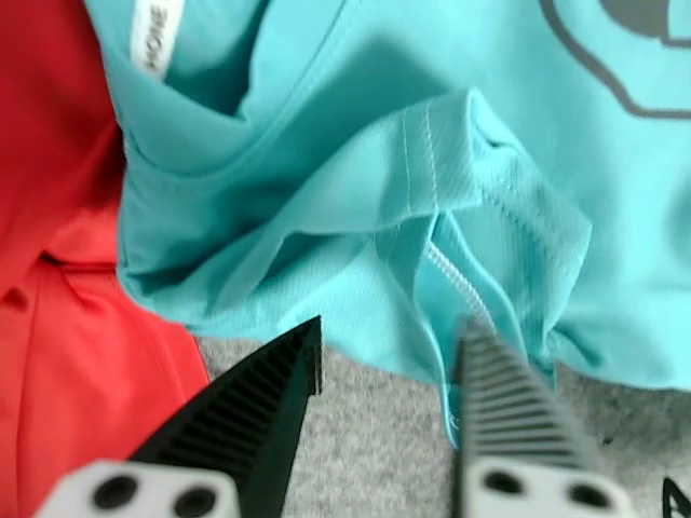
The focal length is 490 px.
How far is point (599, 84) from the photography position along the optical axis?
14.2cm

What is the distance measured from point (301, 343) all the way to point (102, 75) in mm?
91

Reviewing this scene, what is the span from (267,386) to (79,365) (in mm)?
101

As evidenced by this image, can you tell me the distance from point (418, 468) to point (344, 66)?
0.15 m

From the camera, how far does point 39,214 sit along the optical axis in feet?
0.47

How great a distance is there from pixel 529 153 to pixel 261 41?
0.09m

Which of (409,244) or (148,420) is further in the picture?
(148,420)

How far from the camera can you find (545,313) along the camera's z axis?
139mm

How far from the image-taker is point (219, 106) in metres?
0.14

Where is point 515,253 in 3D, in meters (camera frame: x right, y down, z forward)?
(0.051, 0.000, 0.139)

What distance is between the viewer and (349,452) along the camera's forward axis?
0.19 m

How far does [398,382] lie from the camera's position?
180mm

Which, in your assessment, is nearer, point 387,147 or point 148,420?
point 387,147

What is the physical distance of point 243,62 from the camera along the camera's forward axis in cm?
13.2

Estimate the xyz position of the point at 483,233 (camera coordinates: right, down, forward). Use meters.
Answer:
(0.041, -0.006, 0.138)

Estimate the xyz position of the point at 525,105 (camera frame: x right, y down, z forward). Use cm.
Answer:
(5.6, -4.4, 14.6)

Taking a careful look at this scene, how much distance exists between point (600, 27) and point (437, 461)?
15.4 centimetres

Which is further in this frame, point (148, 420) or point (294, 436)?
point (148, 420)

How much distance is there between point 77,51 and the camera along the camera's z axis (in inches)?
5.21

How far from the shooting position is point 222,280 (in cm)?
13.2

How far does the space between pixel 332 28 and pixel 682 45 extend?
9.9cm
